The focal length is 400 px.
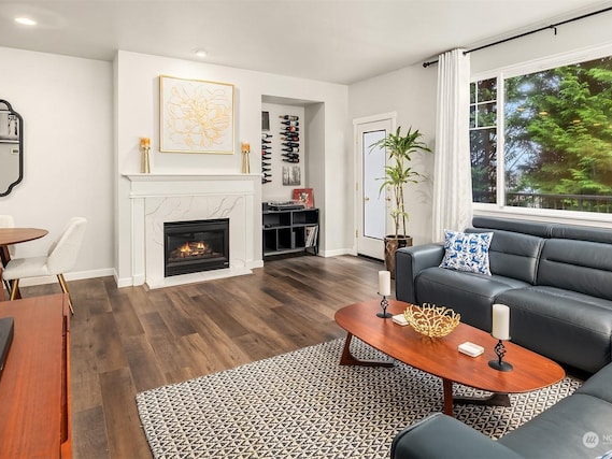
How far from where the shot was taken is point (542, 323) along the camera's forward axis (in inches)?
103

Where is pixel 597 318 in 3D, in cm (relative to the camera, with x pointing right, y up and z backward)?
(177, -54, -240)

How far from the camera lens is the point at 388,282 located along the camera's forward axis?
8.88 ft

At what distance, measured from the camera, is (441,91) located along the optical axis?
15.2ft

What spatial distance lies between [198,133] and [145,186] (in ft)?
3.10

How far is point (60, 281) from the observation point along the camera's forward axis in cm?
393

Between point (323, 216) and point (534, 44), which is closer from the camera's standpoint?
point (534, 44)

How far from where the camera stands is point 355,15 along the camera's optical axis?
368cm

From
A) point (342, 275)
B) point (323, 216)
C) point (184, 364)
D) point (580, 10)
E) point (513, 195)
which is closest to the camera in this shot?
point (184, 364)

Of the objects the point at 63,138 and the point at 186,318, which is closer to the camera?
the point at 186,318

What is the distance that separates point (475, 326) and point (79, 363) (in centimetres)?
290

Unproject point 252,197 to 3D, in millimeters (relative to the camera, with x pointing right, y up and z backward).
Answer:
(-746, 449, -5659)

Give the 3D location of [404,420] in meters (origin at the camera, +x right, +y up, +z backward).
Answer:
(0.52, -1.01, -2.13)

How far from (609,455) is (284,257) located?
577 cm

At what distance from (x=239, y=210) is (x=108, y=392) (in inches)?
132

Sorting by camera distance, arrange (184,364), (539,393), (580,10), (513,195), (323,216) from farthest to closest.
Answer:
(323,216), (513,195), (580,10), (184,364), (539,393)

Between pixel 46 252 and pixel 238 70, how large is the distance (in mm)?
3329

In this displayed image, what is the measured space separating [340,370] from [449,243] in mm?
1785

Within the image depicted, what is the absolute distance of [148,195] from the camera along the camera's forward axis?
4901mm

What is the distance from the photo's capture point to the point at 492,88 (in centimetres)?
441

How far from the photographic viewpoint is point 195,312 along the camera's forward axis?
154 inches

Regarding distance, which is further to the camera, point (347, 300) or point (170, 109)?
point (170, 109)

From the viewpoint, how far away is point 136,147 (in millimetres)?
4878
